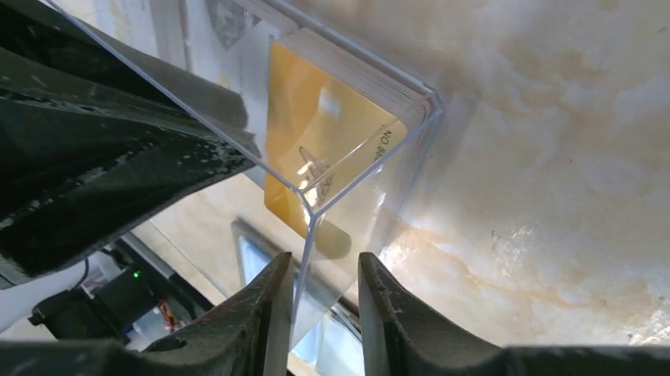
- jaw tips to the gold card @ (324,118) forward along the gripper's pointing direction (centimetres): 3.0
